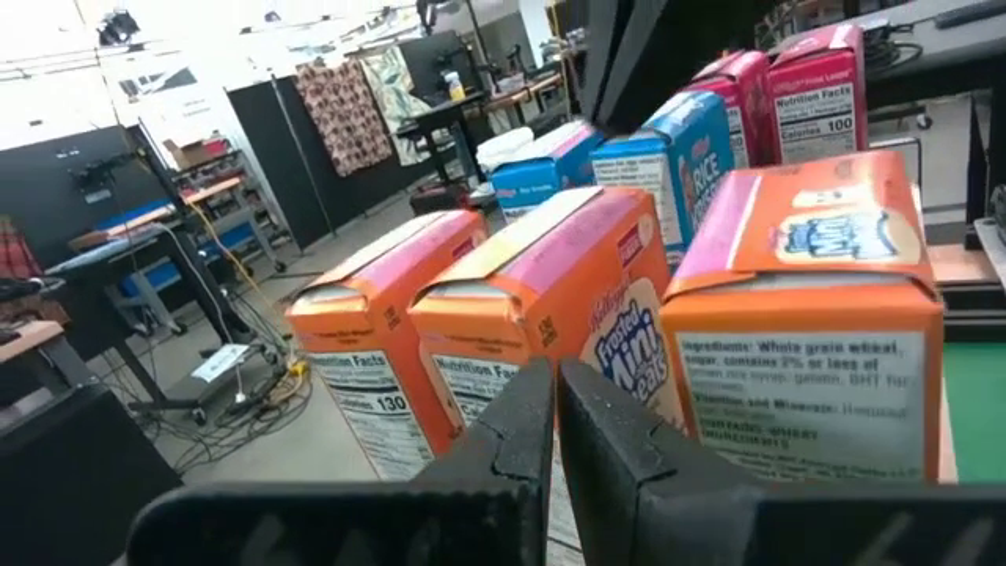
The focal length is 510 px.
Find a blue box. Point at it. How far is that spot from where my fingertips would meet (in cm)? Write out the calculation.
Where the fingertips would meet: pixel (555, 377), depth ≈ 11.0 cm
Blue box: pixel (546, 167), depth ≈ 24.7 cm
Forward = object depth - fingertip depth = 24.7 - 11.0 = 13.7 cm
Right of the fingertips ≈ 0.8 cm
Down from the fingertips ≈ -7.7 cm
Total distance = √(forward² + right² + down²) = √(13.7² + 0.8² + (-7.7)²) = 15.7 cm
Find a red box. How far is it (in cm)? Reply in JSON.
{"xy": [815, 73], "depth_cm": 26.0}
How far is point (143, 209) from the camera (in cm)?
257.5
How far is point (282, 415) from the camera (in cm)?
240.8
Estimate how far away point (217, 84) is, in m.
4.817
